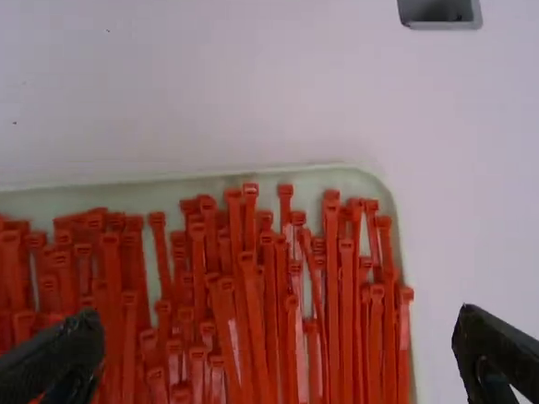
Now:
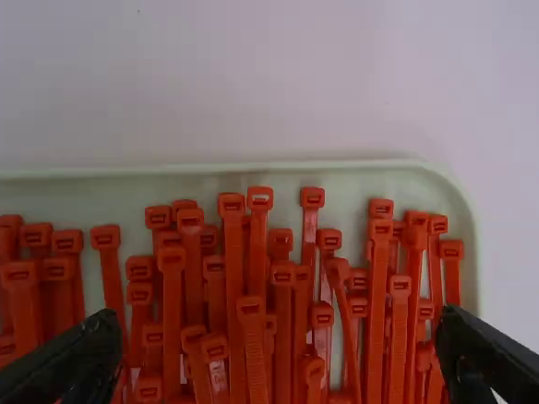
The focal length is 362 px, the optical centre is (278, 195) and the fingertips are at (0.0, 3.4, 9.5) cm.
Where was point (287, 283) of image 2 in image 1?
[270, 243]
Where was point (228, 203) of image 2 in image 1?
[230, 194]
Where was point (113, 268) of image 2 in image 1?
[161, 238]
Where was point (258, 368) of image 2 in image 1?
[254, 298]
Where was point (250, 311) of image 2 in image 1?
[247, 259]
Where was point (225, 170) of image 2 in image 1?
[228, 174]
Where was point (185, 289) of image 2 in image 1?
[206, 249]
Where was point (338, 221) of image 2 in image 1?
[303, 205]
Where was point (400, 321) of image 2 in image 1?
[347, 269]
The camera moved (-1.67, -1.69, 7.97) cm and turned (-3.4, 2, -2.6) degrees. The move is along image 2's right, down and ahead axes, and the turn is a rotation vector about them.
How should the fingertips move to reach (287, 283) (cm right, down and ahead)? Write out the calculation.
Match in image 1: (270, 243)
Lens distortion: small
With the camera's turn undone = (270, 243) rotated by (3.4, -2, 2.6) degrees = (256, 221)
Shift in y = 221 - 283 = -62 px
Pixels from centre = 221 - 195 = 26 px
Depth = (focal length · move down - pixels from centre · move ahead) / shift = (362 · (-1.69) - 26 · 7.97) / (-62) = (-611.78 - 207.22) / (-62) = -819 / (-62) = 13.2 cm
Right of the camera = (x - centre x) · depth / focal length = (287 - 278) · 13.2 / 362 = 0.3 cm
Down from the camera = (y - centre y) · depth / focal length = (283 - 195) · 13.2 / 362 = 3.2 cm
From the fingertips = (right, down, depth) - fingertips = (0.3, 3.2, 13.2) - (0.0, 3.4, 9.5) = (0.3, -0.2, 3.7) cm
Would closing now pinch that exact spot? no
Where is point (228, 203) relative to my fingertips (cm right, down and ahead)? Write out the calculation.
Match in image 1: (230, 194)
Lens distortion: small
With the camera's turn undone = (230, 194) rotated by (3.4, -2, 2.6) degrees = (218, 170)
Shift in y = 170 - 203 = -33 px
Pixels from centre = 170 - 195 = -25 px
Depth = (focal length · move down - pixels from centre · move ahead) / shift = (362 · (-1.69) - (-25) · 7.97) / (-33) = (-611.78 - (-199.25)) / (-33) = -412.53 / (-33) = 12.5 cm
Right of the camera = (x - centre x) · depth / focal length = (228 - 278) · 12.5 / 362 = -1.7 cm
Down from the camera = (y - centre y) · depth / focal length = (203 - 195) · 12.5 / 362 = 0.3 cm
From the fingertips = (right, down, depth) - fingertips = (-1.7, 0.3, 12.5) - (0.0, 3.4, 9.5) = (-1.7, -3.1, 3.0) cm
Would closing now pinch that exact spot? no
